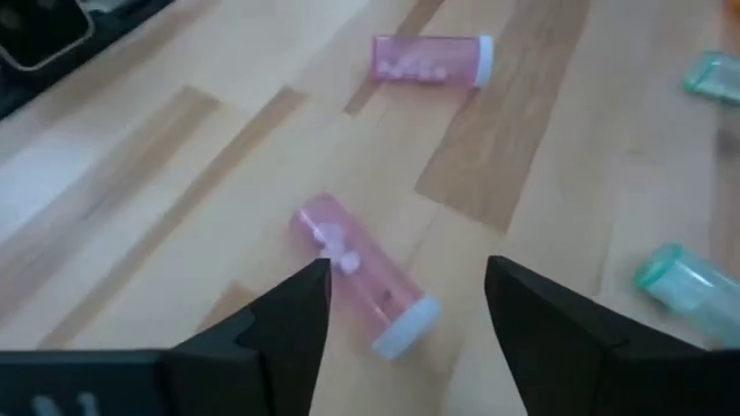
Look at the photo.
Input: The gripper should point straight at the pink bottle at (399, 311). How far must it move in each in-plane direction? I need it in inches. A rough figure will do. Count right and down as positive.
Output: +0, +1
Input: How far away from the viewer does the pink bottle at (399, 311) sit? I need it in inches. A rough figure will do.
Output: 5
